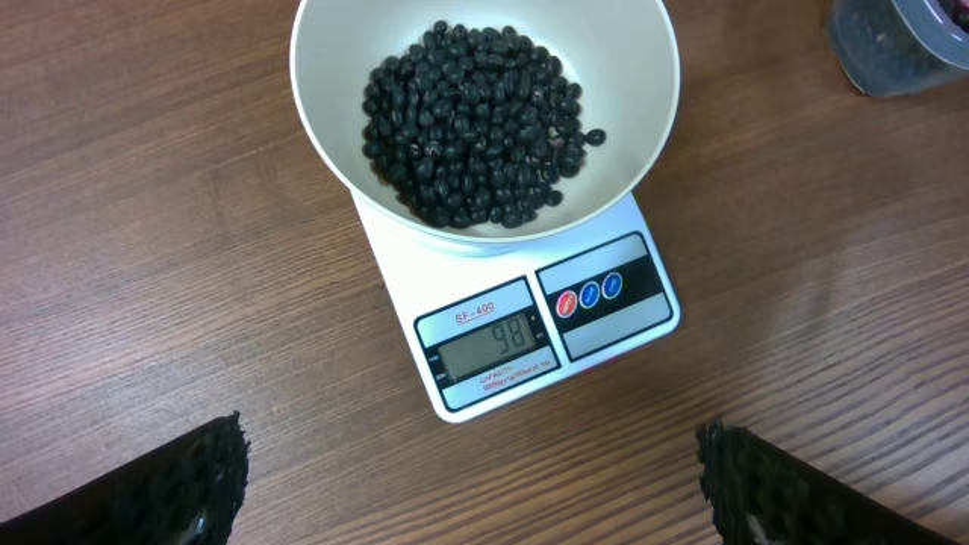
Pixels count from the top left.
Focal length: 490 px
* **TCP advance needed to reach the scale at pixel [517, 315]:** 16.5 centimetres.
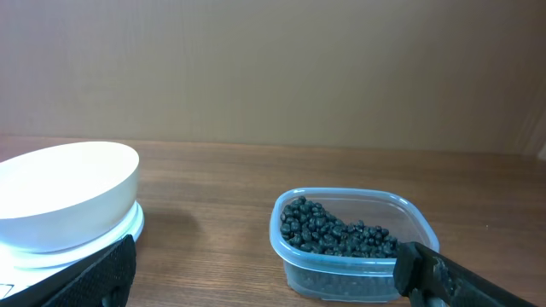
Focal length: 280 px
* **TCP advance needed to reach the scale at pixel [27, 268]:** 13.2 centimetres.
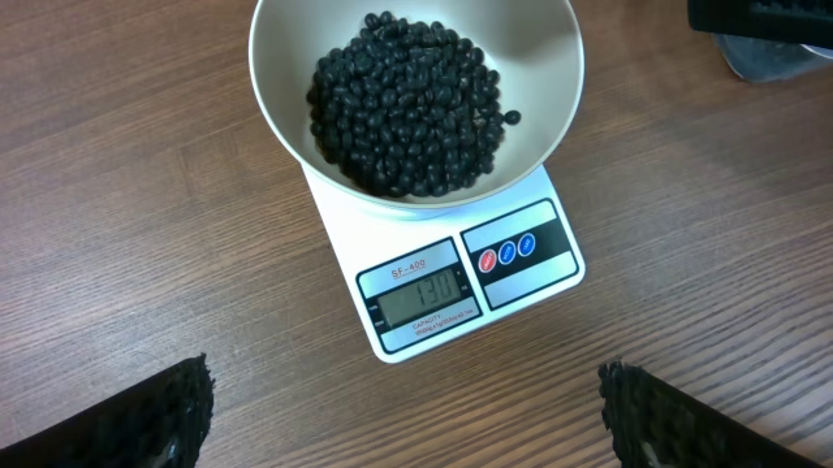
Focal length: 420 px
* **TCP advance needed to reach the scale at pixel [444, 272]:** 16.5 centimetres.
